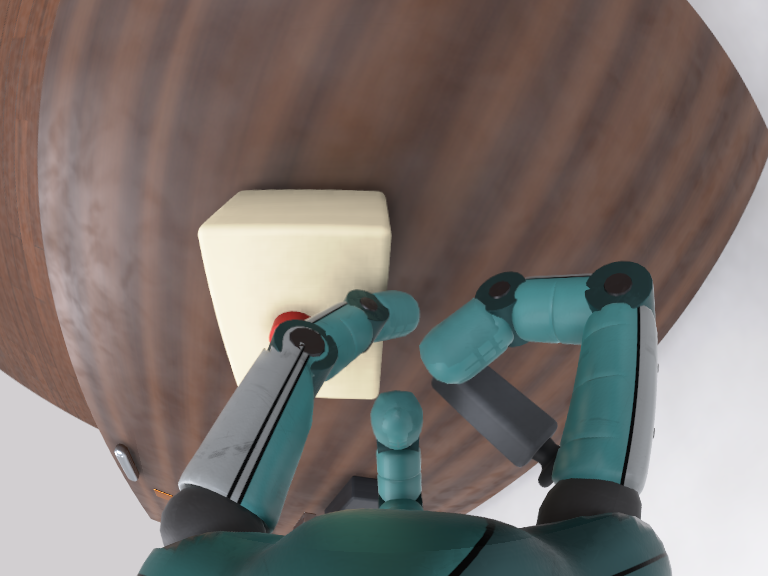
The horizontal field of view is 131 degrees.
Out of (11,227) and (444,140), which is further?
(11,227)

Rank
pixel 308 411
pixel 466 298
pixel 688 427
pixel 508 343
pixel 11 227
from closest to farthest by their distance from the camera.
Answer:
pixel 308 411 → pixel 508 343 → pixel 466 298 → pixel 688 427 → pixel 11 227

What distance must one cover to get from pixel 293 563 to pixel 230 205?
148 millimetres

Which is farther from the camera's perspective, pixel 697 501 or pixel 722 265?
pixel 722 265

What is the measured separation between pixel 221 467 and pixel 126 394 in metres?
0.32

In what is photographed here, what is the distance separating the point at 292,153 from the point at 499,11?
12.9cm

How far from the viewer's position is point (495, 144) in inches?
6.23

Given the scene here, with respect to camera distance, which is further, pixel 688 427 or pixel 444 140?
pixel 688 427

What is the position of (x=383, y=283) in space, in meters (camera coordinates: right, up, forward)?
(0.000, 0.002, 0.137)

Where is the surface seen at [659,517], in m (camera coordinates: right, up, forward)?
(0.355, -0.296, 0.256)

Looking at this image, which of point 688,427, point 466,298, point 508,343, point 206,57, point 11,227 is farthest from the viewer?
point 11,227

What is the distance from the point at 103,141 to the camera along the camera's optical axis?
0.14m

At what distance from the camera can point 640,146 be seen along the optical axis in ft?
0.51

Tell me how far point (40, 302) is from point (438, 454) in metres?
2.19

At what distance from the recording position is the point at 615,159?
160 mm

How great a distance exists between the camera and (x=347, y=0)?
4.59 inches

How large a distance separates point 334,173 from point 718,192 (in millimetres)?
295

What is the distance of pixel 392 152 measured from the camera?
0.525 ft

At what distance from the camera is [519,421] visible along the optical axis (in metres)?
0.10

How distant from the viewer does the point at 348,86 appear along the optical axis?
141mm

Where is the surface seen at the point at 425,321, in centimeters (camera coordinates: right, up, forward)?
(2.7, -2.2, 21.8)

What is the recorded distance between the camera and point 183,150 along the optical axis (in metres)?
0.15

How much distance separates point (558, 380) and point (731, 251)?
1.095 feet
